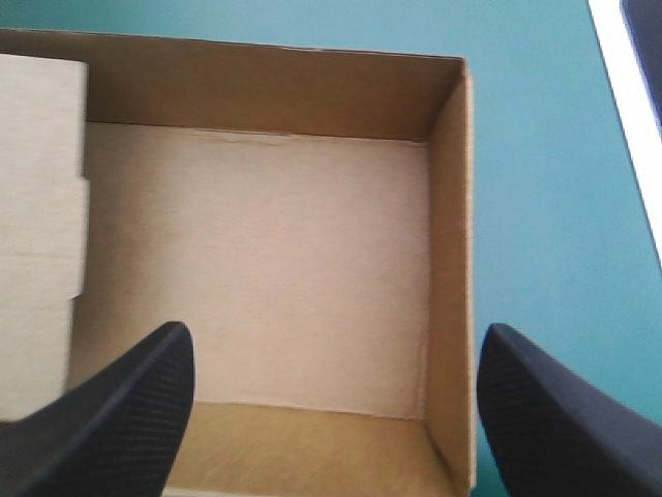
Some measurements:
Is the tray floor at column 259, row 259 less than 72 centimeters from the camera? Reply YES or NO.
YES

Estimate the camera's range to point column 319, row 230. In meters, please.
0.330 meters

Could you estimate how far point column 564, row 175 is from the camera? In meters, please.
0.330 meters

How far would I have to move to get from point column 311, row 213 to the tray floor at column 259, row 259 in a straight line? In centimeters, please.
4.5 centimeters

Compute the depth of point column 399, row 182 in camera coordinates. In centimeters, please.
33.2 centimeters

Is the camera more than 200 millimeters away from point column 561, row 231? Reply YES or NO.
YES

